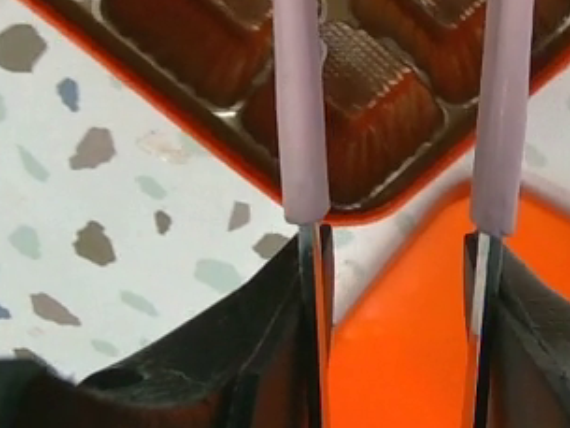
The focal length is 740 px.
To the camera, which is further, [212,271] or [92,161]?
[212,271]

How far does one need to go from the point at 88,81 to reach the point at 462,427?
198 millimetres

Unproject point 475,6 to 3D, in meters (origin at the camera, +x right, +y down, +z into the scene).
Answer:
(0.057, -0.062, 0.211)

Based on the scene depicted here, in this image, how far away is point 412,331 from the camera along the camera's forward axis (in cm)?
29.0

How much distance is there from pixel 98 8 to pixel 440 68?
8.7cm

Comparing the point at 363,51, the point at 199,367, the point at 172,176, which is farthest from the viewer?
the point at 172,176

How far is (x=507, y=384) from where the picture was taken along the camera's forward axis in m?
0.080

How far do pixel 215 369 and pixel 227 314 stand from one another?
0.063 feet

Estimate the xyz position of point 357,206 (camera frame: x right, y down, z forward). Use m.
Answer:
(0.020, -0.002, 0.203)

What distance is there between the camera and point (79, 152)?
0.268 metres

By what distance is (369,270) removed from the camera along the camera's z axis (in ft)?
0.918

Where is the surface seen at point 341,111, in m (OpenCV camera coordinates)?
(0.018, -0.034, 0.239)

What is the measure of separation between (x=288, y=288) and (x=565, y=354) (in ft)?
0.139

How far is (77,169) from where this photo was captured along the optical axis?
27.1cm

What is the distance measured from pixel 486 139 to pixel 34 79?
0.631 ft

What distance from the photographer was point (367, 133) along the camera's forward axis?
233 millimetres

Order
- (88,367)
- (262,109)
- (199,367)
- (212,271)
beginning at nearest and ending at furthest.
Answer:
(199,367) → (262,109) → (212,271) → (88,367)

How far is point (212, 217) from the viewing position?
27.6 cm

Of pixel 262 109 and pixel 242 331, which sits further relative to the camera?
pixel 262 109

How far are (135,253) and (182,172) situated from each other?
41 millimetres

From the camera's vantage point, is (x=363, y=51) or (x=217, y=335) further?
(x=363, y=51)

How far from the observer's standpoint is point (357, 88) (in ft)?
0.771

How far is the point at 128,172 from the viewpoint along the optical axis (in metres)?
0.270
